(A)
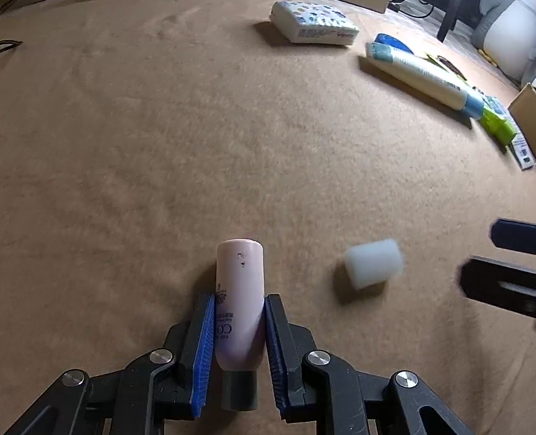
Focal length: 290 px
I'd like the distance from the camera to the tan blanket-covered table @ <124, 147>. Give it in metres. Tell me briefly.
Close to 0.163 m.
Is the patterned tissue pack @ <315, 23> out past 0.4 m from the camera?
no
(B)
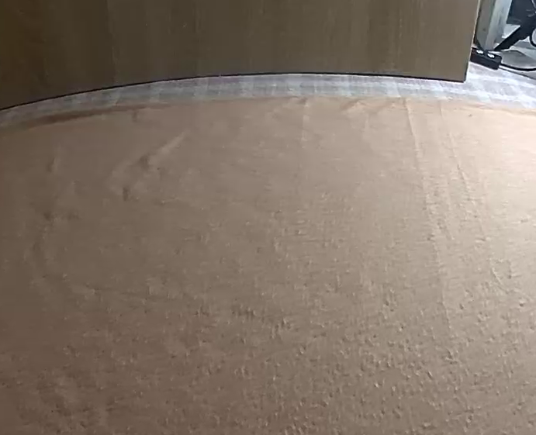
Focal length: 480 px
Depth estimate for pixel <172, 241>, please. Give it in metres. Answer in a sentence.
That's 0.351 m.
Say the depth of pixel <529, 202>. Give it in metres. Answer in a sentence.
The depth is 0.357 m.
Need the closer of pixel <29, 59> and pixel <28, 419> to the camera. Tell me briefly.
Looks like pixel <28, 419>.
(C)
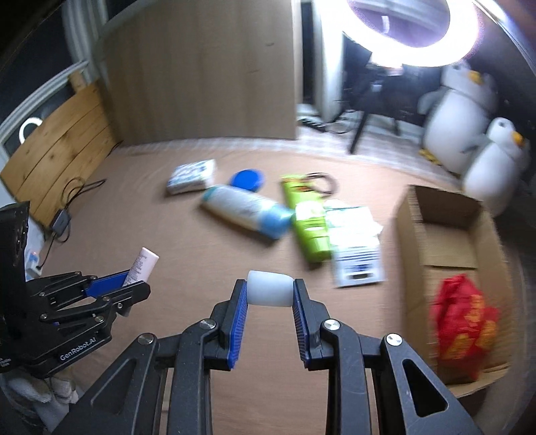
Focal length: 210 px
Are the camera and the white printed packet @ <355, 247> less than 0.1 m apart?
no
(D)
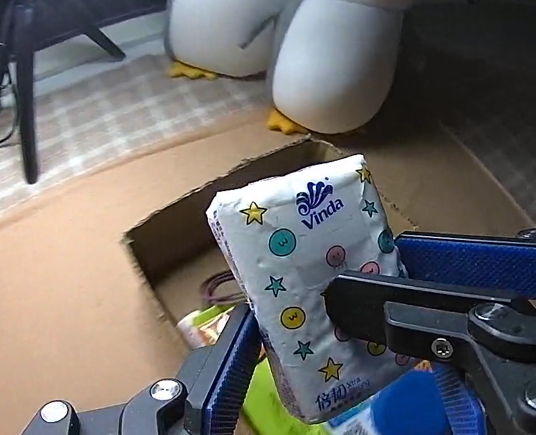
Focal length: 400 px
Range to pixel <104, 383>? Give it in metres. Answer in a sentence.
Its depth is about 0.270 m.
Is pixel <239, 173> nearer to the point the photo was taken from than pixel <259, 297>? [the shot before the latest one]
no
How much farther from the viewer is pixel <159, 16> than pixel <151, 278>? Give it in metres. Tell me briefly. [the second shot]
About 0.175 m further away.
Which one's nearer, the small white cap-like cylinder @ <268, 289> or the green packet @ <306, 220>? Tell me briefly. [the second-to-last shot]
The small white cap-like cylinder, it seems.
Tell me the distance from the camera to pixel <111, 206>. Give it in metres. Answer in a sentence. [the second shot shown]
The camera is 0.388 m from pixel <111, 206>.
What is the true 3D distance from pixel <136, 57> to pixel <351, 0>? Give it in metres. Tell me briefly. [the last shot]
roughly 0.305 m
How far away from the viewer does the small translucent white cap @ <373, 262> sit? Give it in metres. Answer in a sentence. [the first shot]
The depth is 0.149 m.
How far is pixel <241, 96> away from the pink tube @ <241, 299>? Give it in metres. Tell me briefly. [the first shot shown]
Somewhere around 0.154 m.
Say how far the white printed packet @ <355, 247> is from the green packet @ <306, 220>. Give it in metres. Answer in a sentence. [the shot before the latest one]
I'd say 0.073 m.
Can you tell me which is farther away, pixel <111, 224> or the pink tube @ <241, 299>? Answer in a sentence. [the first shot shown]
The farther one is pixel <111, 224>.
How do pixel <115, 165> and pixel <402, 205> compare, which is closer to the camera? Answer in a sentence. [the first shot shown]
It's pixel <115, 165>.
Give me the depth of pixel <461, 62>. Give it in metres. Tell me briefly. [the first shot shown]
Roughly 0.375 m.
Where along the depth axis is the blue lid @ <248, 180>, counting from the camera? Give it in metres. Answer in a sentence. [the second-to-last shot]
The blue lid @ <248, 180> sits about 0.323 m away.
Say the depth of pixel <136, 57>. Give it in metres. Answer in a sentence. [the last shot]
I'd say 0.475 m.
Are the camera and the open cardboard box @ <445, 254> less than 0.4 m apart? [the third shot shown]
yes
